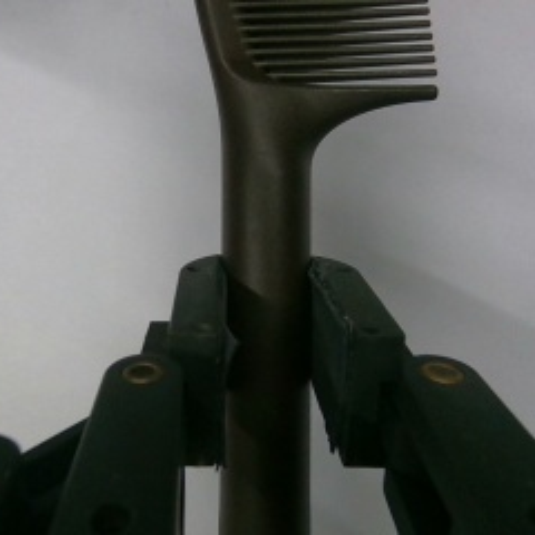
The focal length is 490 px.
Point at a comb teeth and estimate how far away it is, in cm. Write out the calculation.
Position in the image: (317, 41)
Endpoints: (244, 42), (429, 42)
Size in the image = 429 - 244 = 185 px
Real size ~ 3.3 cm
Distance from the camera = focal length * real size / size in the image = 490 * 3.3 / 185 = 8.7 cm
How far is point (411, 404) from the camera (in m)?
0.060
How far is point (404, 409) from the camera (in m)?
0.062
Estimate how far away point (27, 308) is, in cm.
16.6
